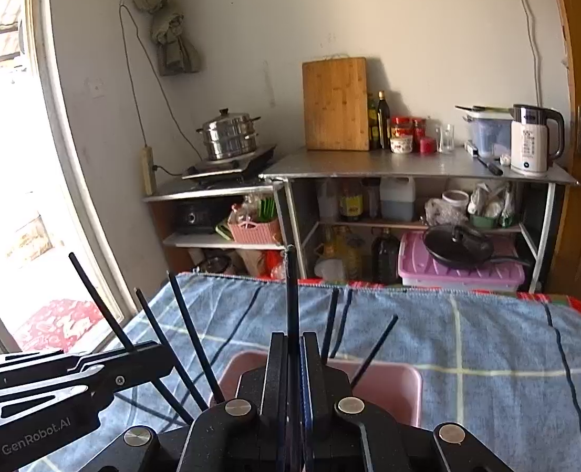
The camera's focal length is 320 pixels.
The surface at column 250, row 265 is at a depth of 5.7ft.
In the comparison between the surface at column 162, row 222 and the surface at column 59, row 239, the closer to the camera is the surface at column 162, row 222.
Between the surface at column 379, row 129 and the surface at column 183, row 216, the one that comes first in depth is the surface at column 379, row 129.
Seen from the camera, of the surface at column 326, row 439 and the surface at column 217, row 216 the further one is the surface at column 217, row 216.
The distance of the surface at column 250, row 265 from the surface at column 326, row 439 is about 5.5ft.
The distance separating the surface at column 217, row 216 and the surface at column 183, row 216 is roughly 0.7ft.
